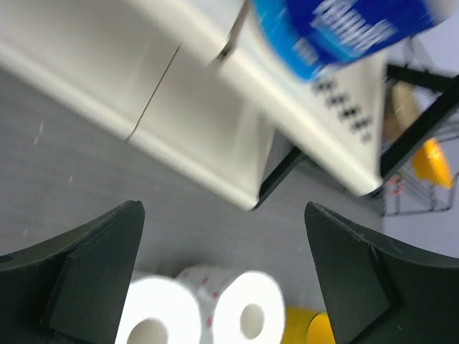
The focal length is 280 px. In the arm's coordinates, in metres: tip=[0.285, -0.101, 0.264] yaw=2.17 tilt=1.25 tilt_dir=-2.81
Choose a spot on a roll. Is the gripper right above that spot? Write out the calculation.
Roll: pixel (241, 302)
Going straight down, the gripper lands at: (95, 233)
Error right in the image ≈ 0.132 m
Error up in the image ≈ -0.077 m
Image right, in the arm's axes = (cos(yaw), sin(yaw)) = (cos(2.17), sin(2.17)) = (-0.564, 0.826)
Image up, in the arm's axes = (-sin(yaw), cos(yaw)) = (-0.826, -0.564)
Move = error right * image right + error up * image up = 0.132 * (-0.564, 0.826) + (-0.077) * (-0.826, -0.564) = (-0.011, 0.152) m
Goal = tip + move = (0.285, -0.101) + (-0.011, 0.152) = (0.274, 0.051) m
Distance to move = sqrt((-0.011)^2 + 0.152^2) = 0.152 m
Lined up (within 0.02 m)? 0.152 >= 0.02, so no
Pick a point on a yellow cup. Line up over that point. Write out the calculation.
Yellow cup: pixel (308, 326)
Going straight down, the gripper lands at: (95, 233)
Error right in the image ≈ 0.291 m
Error up in the image ≈ -0.129 m
Image right, in the arm's axes = (cos(yaw), sin(yaw)) = (cos(2.17), sin(2.17)) = (-0.564, 0.826)
Image up, in the arm's axes = (-sin(yaw), cos(yaw)) = (-0.826, -0.564)
Move = error right * image right + error up * image up = 0.291 * (-0.564, 0.826) + (-0.129) * (-0.826, -0.564) = (-0.058, 0.313) m
Goal = tip + move = (0.285, -0.101) + (-0.058, 0.313) = (0.227, 0.212) m
Distance to move = sqrt((-0.058)^2 + 0.313^2) = 0.318 m
Lined up before the move (within 0.02 m)? 0.318 >= 0.02, so no
